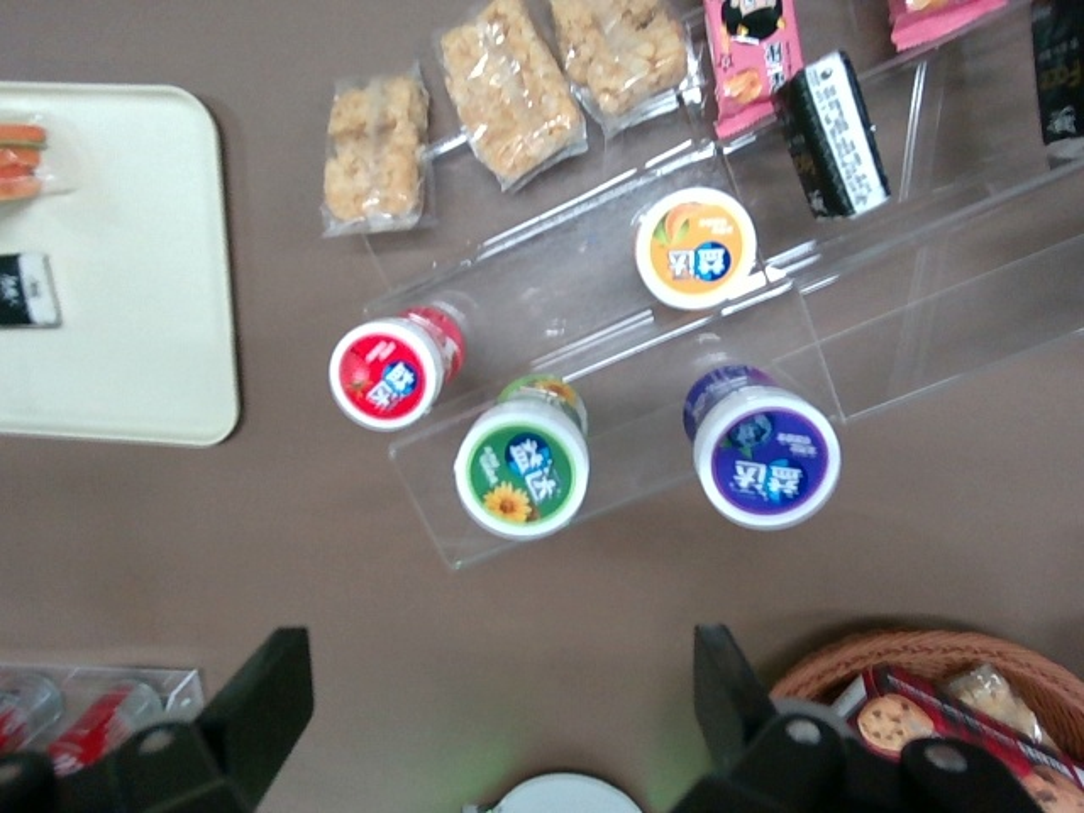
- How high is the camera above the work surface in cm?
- 47.8 cm
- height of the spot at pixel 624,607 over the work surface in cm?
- 0.0 cm
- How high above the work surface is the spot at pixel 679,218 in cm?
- 16.7 cm
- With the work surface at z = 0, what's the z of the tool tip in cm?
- 34.1 cm
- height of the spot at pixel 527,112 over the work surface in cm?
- 4.6 cm
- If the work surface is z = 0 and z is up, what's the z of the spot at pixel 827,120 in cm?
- 14.3 cm
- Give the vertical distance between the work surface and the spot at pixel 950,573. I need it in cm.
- 0.0 cm
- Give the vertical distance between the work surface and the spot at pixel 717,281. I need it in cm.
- 16.8 cm
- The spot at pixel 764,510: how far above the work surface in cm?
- 23.0 cm
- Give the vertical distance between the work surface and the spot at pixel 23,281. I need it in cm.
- 2.8 cm
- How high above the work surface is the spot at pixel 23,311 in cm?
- 2.9 cm
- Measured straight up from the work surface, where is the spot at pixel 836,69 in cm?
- 14.4 cm
